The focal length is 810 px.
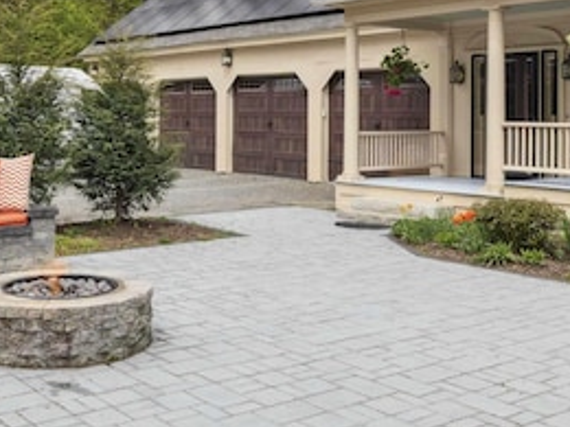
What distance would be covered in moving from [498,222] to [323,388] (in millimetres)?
4816

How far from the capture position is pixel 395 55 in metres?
12.4

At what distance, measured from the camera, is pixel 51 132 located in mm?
9522

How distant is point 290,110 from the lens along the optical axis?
16.3 m

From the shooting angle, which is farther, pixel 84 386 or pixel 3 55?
pixel 3 55

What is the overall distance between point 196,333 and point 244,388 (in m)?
1.18

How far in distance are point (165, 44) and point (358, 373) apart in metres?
14.7

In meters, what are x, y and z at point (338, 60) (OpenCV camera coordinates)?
(0.98, -2.86, 15.04)

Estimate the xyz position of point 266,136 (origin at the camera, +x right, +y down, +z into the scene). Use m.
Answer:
(-0.41, -1.62, 16.89)

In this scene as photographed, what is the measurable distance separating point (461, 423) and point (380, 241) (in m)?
5.75

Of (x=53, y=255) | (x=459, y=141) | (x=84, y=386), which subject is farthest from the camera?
(x=459, y=141)

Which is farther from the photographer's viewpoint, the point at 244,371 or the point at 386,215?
the point at 386,215

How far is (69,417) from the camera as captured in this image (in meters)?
4.19

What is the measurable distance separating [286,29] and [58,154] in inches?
290

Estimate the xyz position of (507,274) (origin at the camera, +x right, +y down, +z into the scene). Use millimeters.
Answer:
(2146, 573, 8439)

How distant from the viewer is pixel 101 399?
4471mm

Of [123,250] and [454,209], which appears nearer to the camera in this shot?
[123,250]

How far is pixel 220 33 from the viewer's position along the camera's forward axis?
56.8 feet

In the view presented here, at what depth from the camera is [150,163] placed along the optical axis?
34.0ft

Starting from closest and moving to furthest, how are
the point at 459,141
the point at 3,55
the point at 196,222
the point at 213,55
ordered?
the point at 3,55 < the point at 196,222 < the point at 459,141 < the point at 213,55

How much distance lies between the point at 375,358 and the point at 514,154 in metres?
5.90

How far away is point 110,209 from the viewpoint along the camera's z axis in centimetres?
1069

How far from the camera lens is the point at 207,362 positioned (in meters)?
5.21
